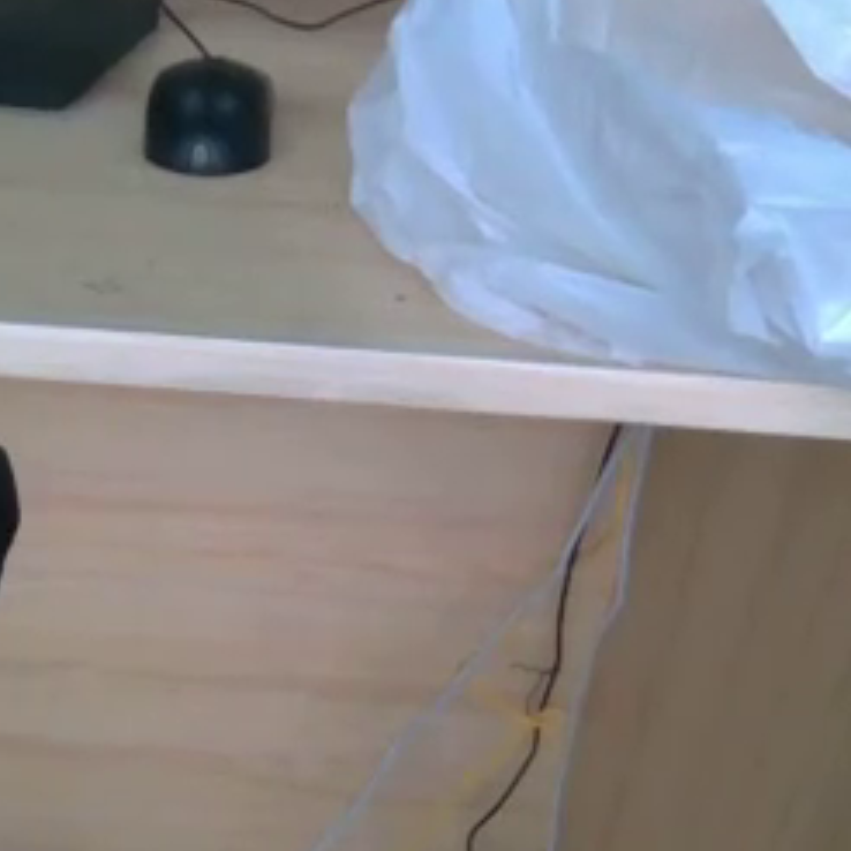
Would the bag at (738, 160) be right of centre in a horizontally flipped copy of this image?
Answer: no
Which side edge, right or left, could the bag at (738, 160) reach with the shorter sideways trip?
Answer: right
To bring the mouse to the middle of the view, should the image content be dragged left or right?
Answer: right
